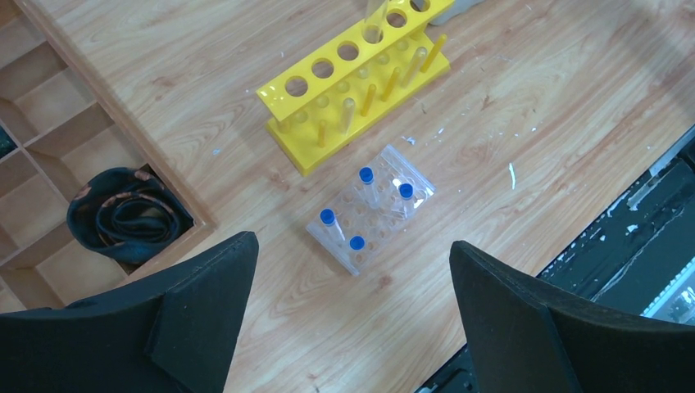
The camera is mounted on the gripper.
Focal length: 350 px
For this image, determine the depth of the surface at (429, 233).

Around 42.2 cm.

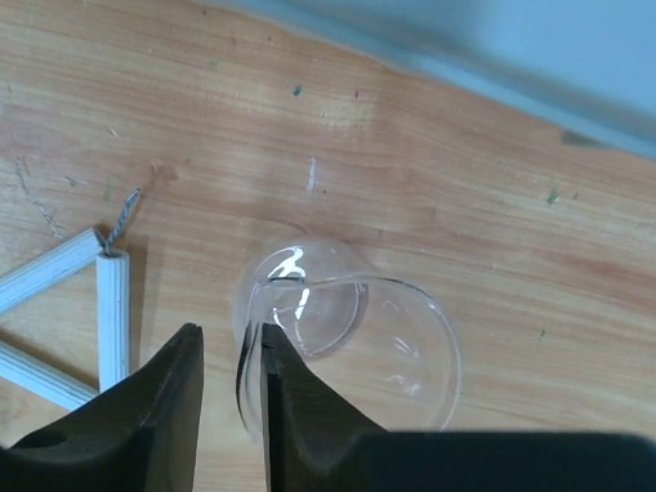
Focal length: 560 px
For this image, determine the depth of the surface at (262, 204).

Around 19.3 cm.

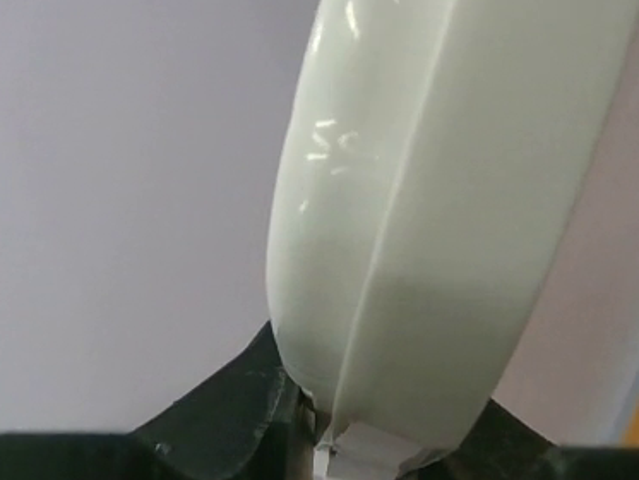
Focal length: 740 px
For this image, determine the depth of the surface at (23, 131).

Around 50.9 cm.

